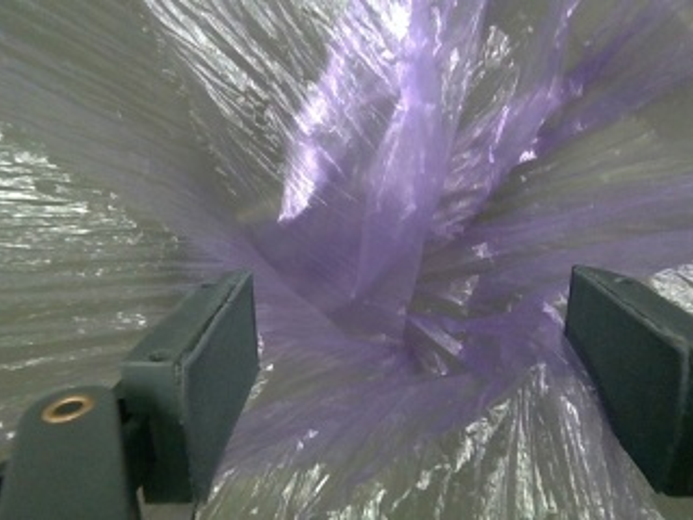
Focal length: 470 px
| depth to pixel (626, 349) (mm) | 79 |
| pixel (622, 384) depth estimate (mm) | 81 |
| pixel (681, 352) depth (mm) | 66 |
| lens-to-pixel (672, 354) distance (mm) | 67 |
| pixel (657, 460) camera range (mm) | 71 |
